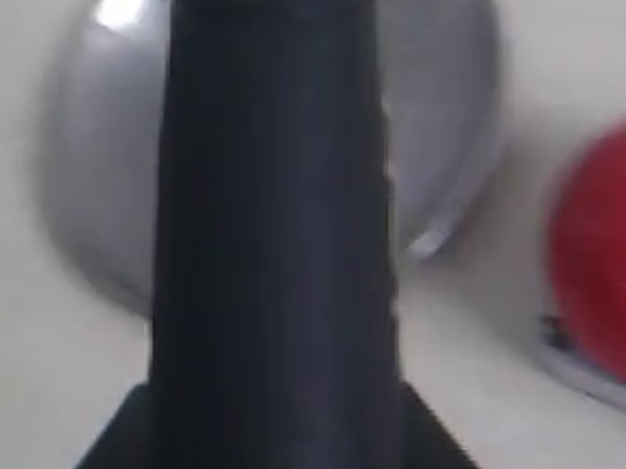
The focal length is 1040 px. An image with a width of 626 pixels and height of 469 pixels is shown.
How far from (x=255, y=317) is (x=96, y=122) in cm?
40.2

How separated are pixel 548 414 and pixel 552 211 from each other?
6.9cm

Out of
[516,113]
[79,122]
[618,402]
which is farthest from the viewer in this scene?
[79,122]

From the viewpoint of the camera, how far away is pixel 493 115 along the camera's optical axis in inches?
15.42

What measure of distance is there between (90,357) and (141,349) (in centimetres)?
2.3

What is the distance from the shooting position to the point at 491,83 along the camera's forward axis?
39.8cm

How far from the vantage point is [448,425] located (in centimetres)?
35.9

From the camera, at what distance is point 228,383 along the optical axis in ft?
0.27

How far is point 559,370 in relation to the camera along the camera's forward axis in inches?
13.53

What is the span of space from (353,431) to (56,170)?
418mm

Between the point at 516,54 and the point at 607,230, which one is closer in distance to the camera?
the point at 607,230

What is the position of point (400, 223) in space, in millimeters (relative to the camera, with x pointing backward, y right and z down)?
(-393, 32, -4)

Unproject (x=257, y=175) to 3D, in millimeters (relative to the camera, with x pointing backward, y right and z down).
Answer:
(-85, -5, -5)

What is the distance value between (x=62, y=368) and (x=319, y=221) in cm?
36.5

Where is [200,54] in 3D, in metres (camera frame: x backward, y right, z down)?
(-0.090, -0.010, -0.016)

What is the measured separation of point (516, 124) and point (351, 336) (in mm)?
328

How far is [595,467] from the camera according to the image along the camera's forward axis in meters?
0.34

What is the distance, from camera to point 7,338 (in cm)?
44.8

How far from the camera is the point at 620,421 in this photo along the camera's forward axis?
0.34m

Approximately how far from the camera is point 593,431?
1.117 ft

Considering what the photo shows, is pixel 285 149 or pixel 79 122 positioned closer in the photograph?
pixel 285 149

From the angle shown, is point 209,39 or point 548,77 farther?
point 548,77

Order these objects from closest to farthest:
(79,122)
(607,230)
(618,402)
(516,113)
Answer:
(607,230), (618,402), (516,113), (79,122)
